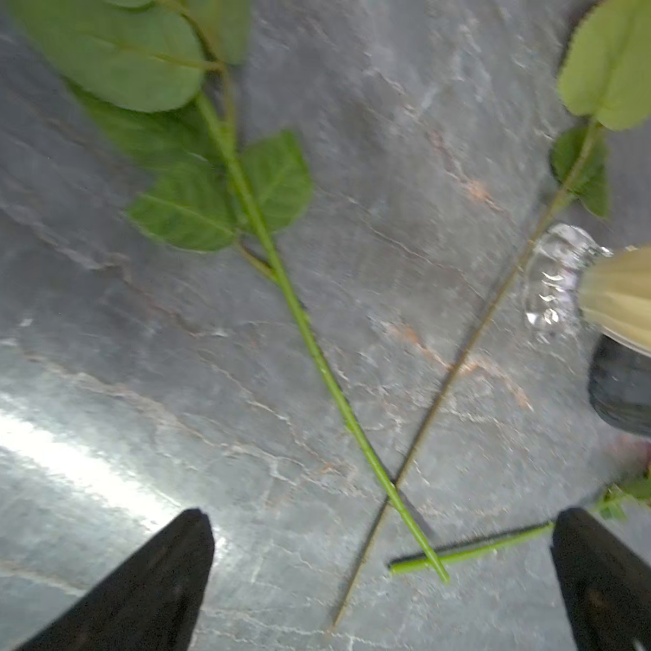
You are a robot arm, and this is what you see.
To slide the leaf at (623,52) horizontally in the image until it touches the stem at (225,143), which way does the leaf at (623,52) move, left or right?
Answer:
Left.
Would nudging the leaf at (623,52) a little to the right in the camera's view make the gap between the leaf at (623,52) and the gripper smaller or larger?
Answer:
Larger.
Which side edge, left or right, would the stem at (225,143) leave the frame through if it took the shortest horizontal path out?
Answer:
Left.
